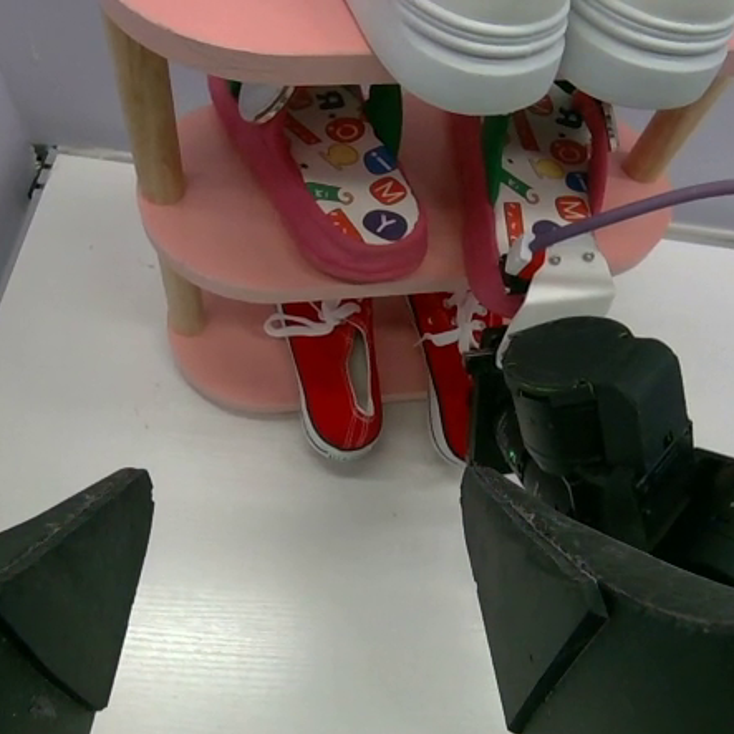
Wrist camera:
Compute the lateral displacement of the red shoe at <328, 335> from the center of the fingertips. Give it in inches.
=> 0.2 in right
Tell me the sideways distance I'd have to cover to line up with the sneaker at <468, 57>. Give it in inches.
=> 2.3 in right
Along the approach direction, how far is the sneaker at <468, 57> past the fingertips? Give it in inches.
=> About 6.7 in
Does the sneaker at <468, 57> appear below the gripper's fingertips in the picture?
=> No
